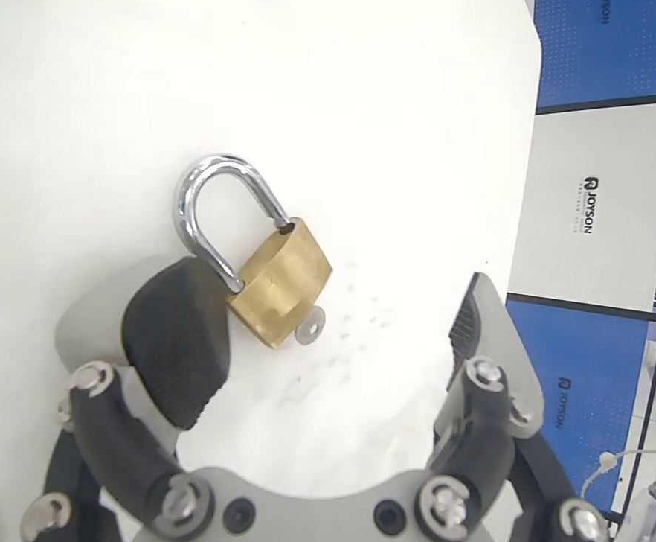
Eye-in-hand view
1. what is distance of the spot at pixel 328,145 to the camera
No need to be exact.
7 inches.
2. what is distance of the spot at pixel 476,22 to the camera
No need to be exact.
12 inches.
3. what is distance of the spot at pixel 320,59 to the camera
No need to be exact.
6 inches.
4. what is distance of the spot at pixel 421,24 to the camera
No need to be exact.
9 inches.
